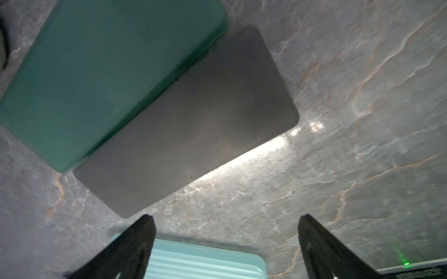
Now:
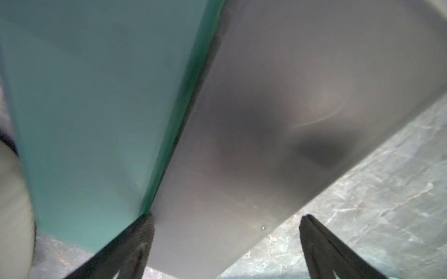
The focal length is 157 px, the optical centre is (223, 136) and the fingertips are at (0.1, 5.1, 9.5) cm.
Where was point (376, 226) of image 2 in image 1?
[258, 212]
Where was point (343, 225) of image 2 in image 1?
[240, 205]
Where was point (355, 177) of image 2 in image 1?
[255, 172]
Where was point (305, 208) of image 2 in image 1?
[221, 184]
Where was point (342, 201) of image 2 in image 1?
[244, 186]
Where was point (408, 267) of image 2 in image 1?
[269, 251]
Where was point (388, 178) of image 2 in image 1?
[271, 179]
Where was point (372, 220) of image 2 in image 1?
[257, 207]
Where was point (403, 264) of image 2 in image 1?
[267, 247]
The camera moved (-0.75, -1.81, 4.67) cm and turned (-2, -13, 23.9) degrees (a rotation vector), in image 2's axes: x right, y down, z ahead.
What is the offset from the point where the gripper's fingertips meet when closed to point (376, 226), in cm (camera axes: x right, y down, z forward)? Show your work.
In image 1: (258, 212)
Lens distortion: small
Corrected for the turn = (258, 212) rotated by (2, 13, -23.9) degrees = (327, 183)
Disparity in x = 327 - 376 = -49 px
Pixels from centre = 327 - 223 = 104 px
Depth = (focal length * move right - pixels from centre * move ahead) / disparity = (157 * (-0.75) - 104 * 4.67) / (-49) = (-117.75 - 485.68) / (-49) = -603.43 / (-49) = 12.3 cm
Right of the camera ~ 12.0 cm
Down from the camera ~ 6.7 cm
From the fingertips = (right, down, depth) - fingertips = (12.0, 6.7, 12.3) - (0.1, 5.1, 9.5) = (11.9, 1.6, 2.8) cm
Between the fingers? no
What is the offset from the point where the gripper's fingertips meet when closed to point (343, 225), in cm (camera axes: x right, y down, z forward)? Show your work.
In image 1: (240, 205)
Lens distortion: small
Corrected for the turn = (240, 205) rotated by (2, 13, -23.9) degrees = (304, 182)
Disparity in y = 182 - 225 = -43 px
Pixels from centre = 182 - 136 = 46 px
Depth = (focal length * move down - pixels from centre * move ahead) / disparity = (157 * (-1.81) - 46 * 4.67) / (-43) = (-284.17 - 214.82) / (-43) = -498.99 / (-43) = 11.6 cm
Right of the camera ~ 8.9 cm
Down from the camera ~ 6.1 cm
From the fingertips = (right, down, depth) - fingertips = (8.9, 6.1, 11.6) - (0.1, 5.1, 9.5) = (8.8, 1.0, 2.1) cm
Between the fingers? no
